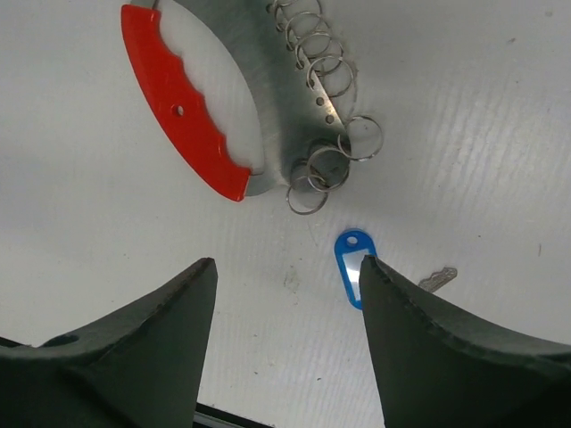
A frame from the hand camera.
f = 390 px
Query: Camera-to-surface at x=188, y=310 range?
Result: 10.4cm
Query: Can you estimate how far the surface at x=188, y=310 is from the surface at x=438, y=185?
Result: 14.3cm
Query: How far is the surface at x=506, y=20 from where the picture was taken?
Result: 16.8cm
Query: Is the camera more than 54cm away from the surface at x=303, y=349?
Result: no
